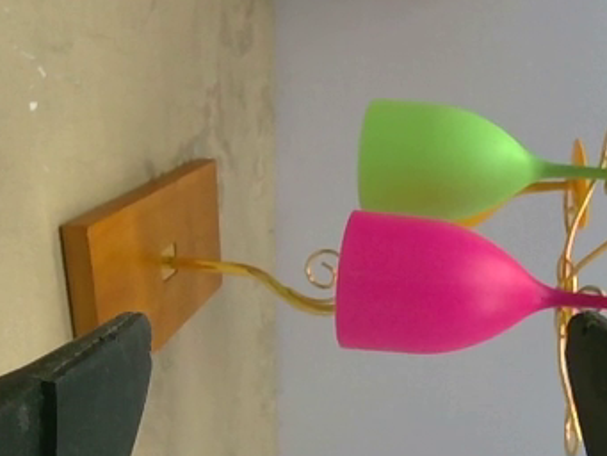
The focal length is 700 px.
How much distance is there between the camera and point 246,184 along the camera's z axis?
0.774m

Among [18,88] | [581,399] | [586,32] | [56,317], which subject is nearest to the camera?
[581,399]

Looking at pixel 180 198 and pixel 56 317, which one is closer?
pixel 56 317

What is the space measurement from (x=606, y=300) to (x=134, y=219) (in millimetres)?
312

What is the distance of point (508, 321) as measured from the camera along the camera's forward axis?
1.240ft

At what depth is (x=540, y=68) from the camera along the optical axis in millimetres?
778

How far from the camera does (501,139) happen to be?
43.7 centimetres

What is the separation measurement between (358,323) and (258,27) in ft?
1.628

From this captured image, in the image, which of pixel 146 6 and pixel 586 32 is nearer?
pixel 146 6

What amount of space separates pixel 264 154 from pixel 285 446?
408 mm

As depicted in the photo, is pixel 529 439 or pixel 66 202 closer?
pixel 66 202

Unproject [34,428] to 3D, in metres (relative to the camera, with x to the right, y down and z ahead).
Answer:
(-0.037, 0.028, 0.099)

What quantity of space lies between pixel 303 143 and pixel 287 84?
0.073 m

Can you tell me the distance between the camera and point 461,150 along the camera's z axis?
429mm

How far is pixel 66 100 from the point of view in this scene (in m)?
0.445

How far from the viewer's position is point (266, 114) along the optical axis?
832 mm

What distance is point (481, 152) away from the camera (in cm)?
43.0

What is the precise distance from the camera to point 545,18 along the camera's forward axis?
766 mm

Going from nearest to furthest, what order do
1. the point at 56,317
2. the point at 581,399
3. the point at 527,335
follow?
the point at 581,399
the point at 56,317
the point at 527,335

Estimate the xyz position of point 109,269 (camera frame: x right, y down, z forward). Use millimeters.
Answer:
(-125, 27, 465)

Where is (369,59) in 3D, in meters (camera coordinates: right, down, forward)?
(0.078, -0.198, 0.826)

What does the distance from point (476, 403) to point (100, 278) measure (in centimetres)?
58.0

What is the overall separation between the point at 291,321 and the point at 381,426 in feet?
0.608
